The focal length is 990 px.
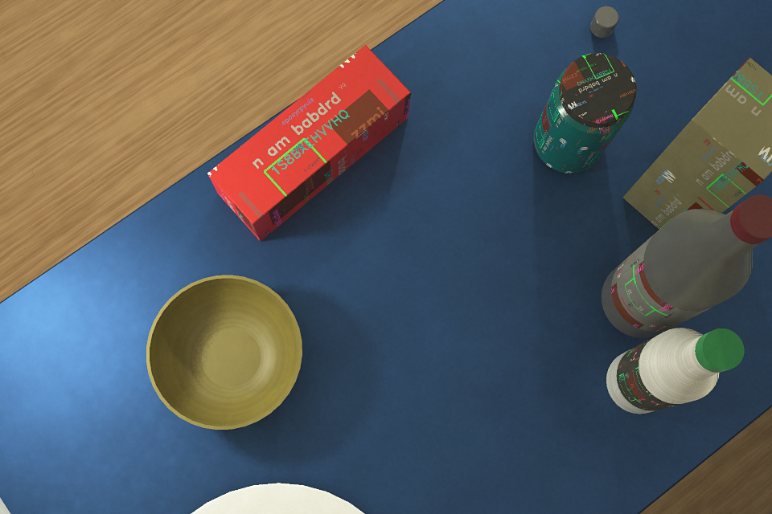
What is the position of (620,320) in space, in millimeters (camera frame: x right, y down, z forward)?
(217, 59, 921)

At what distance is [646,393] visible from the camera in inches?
32.62

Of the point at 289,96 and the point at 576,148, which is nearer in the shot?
the point at 576,148

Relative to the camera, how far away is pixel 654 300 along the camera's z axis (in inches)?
32.16

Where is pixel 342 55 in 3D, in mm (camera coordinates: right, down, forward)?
(-74, -342, 1684)

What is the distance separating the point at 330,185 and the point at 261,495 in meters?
0.302

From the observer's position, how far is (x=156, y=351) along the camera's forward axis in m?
0.898

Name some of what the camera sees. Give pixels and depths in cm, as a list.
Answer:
- bottle (671, 369): 77.3 cm

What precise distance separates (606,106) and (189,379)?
449 millimetres

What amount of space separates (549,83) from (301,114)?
0.262 meters

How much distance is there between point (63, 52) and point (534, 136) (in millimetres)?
1006

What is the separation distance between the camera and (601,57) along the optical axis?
0.862 m

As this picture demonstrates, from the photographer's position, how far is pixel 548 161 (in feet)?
3.177

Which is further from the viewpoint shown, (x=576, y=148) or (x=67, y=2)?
(x=67, y=2)

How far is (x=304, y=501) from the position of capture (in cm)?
89.0

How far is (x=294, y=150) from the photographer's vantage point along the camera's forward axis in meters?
0.913

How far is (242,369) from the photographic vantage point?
3.049ft

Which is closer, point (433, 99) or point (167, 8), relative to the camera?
point (433, 99)
